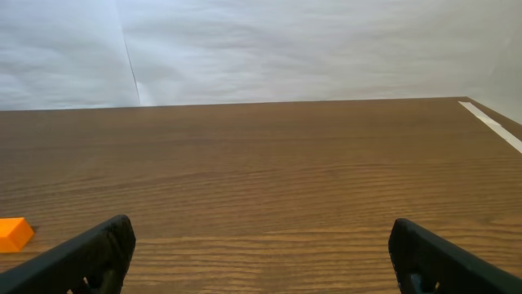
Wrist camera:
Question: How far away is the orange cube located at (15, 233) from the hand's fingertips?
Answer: 332mm in a straight line.

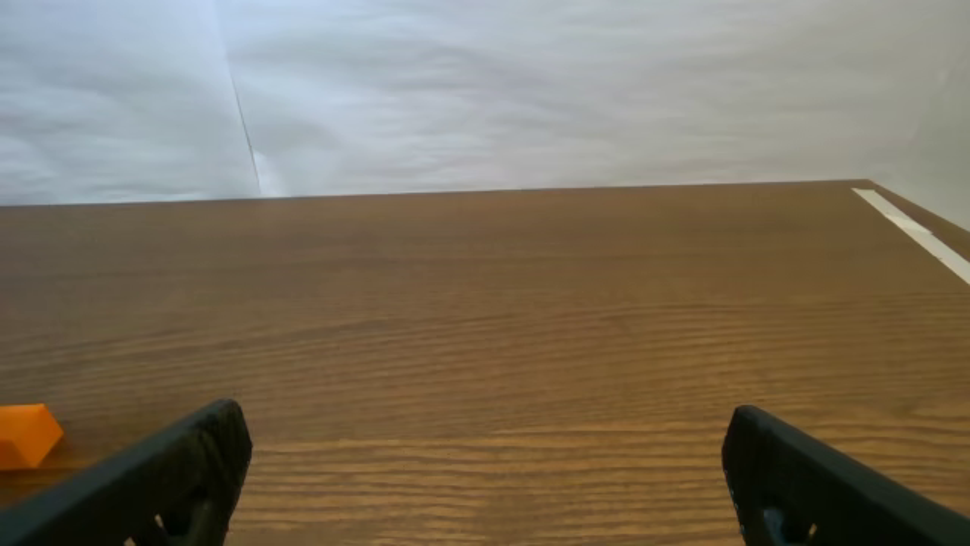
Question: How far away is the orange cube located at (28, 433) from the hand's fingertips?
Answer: 331mm in a straight line.

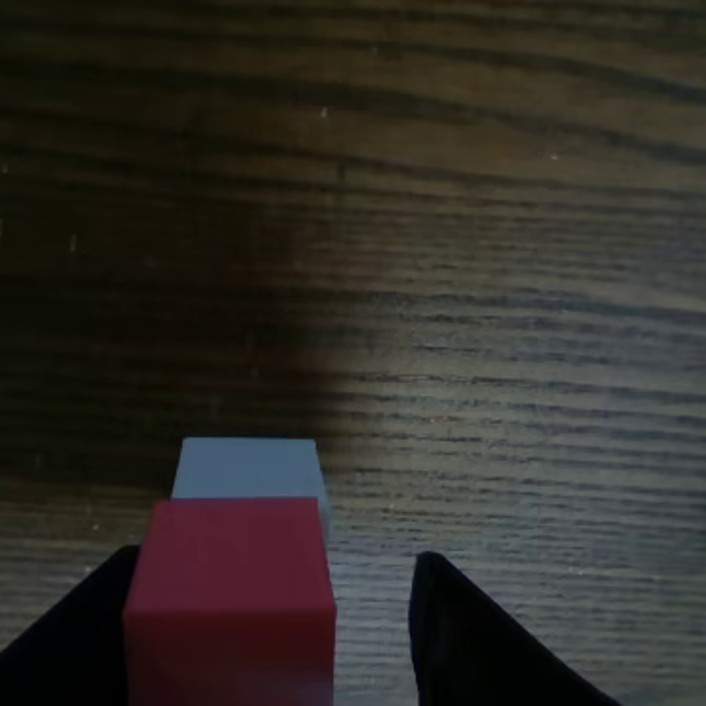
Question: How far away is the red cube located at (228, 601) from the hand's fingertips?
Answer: 28mm in a straight line.

